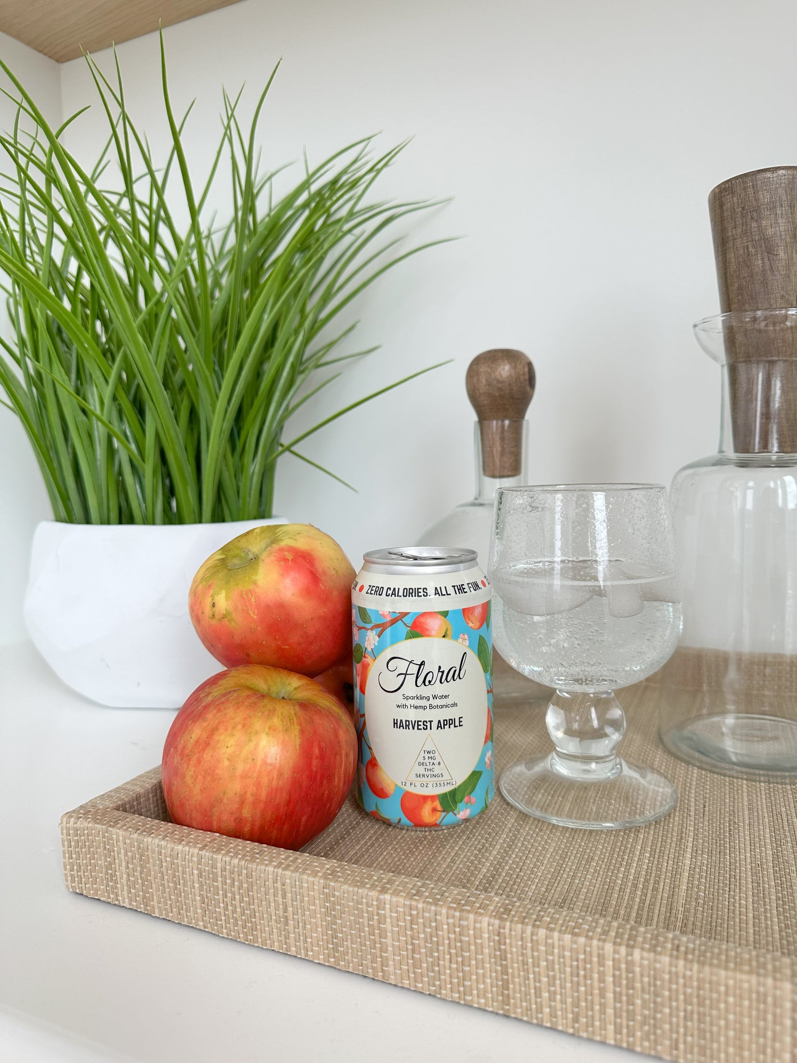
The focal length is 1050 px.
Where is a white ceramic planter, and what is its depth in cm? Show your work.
Location: (122, 607)
Endpoints: (118, 705), (124, 524)
Apparent span = sqrt((124 - 118)^2 + (705 - 524)^2) = 181 px
Physical span ≈ 10.8 cm
Distance = focal length * physical span / apparent span = 1050 * 10.8 / 181 = 62.7 cm
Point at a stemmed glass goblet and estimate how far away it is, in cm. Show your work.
Location: (585, 637)
Endpoints: (581, 487), (594, 828)
Apparent span = sqrt((594 - 581)^2 + (828 - 487)^2) = 341 px
Physical span ≈ 15.3 cm
Distance = focal length * physical span / apparent span = 1050 * 15.3 / 341 = 47.1 cm
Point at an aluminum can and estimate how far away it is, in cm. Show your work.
Location: (424, 684)
Endpoints: (417, 546), (428, 827)
Apparent span = sqrt((428 - 417)^2 + (827 - 546)^2) = 281 px
Physical span ≈ 12.3 cm
Distance = focal length * physical span / apparent span = 1050 * 12.3 / 281 = 46.0 cm
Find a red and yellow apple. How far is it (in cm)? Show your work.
Location: (259, 758)
Endpoints: (164, 766), (355, 747)
Apparent span = sqrt((355 - 164)^2 + (766 - 747)^2) = 192 px
Physical span ≈ 8.0 cm
Distance = focal length * physical span / apparent span = 1050 * 8.0 / 192 = 43.8 cm
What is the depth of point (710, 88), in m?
0.654
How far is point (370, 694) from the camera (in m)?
0.465
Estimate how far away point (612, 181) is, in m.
0.689
